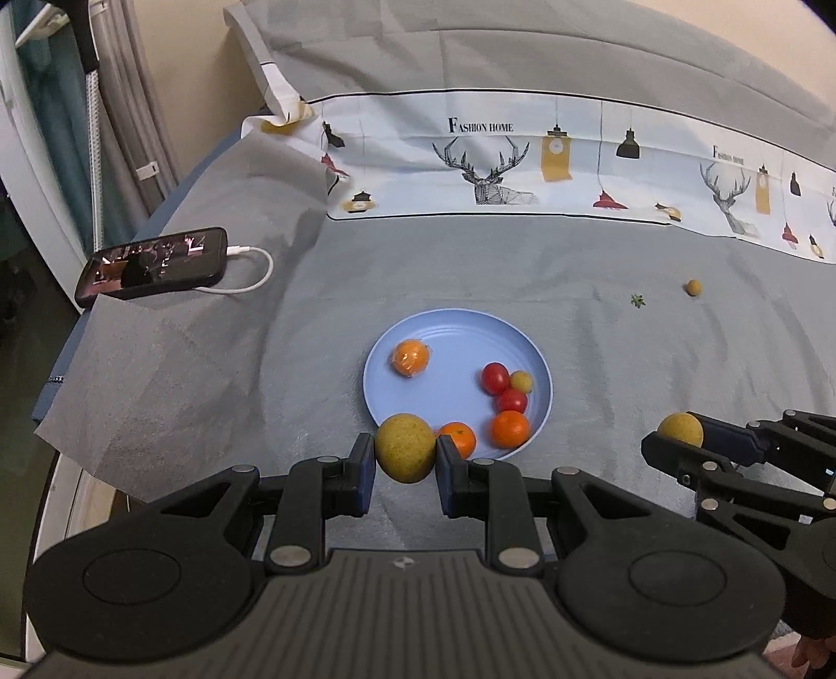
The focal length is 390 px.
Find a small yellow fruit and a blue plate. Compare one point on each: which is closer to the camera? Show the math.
Small yellow fruit: at (680, 425), depth ≈ 16.6 cm
Blue plate: at (465, 340), depth ≈ 46.0 cm
Comparison: 16.6 < 46.0
Closer: small yellow fruit
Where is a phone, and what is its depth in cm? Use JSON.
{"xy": [187, 260], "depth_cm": 32.2}
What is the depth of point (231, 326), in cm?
33.3
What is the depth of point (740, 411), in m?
0.376
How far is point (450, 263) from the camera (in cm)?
56.5
